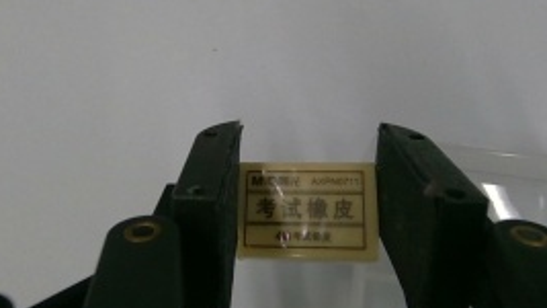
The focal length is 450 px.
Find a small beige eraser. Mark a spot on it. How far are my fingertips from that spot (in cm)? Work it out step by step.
Where the fingertips would meet: pixel (298, 151), depth: about 11.2 cm
Small beige eraser: pixel (308, 202), depth: about 8.5 cm
Ahead = object depth - fingertip depth = 8.5 - 11.2 = -2.7 cm
Right of the fingertips: about 0.0 cm
Down from the fingertips: about 0.8 cm
Straight-line distance = sqrt(ahead^2 + right^2 + down^2) = sqrt((-2.7)^2 + 0.0^2 + 0.8^2) = 2.8 cm
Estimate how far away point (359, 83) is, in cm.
16.7
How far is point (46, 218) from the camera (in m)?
0.155
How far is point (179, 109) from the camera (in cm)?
16.6
